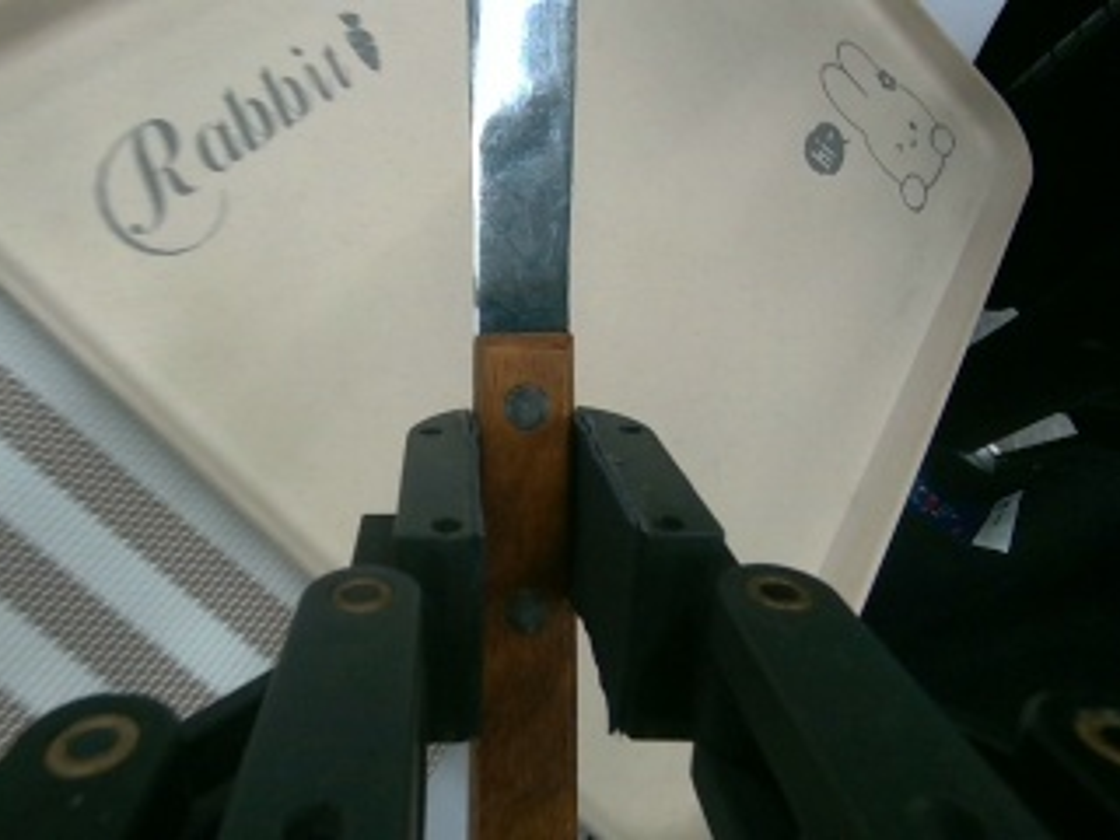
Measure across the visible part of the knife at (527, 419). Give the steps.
Actual span ~ 1.1 cm
Endpoints: (477, 419), (568, 419)
Span in the image = 568 - 477 = 91 px
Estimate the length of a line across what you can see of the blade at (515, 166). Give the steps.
Actual span ~ 1.2 cm
Endpoints: (474, 166), (568, 166)
Span in the image = 568 - 474 = 94 px
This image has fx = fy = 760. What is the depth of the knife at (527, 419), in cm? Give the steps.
Depth = focal length * actual span / span in the image = 760 * 1.1 / 91 = 9.2 cm
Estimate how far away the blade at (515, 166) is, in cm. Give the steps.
Depth = focal length * actual span / span in the image = 760 * 1.2 / 94 = 9.7 cm
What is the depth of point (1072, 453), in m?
0.329
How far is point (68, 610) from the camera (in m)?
0.151
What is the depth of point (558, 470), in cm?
9.4
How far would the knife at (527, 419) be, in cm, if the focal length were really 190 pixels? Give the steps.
Depth = focal length * actual span / span in the image = 190 * 1.1 / 91 = 2.3 cm
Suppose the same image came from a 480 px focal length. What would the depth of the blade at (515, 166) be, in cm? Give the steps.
Depth = focal length * actual span / span in the image = 480 * 1.2 / 94 = 6.1 cm
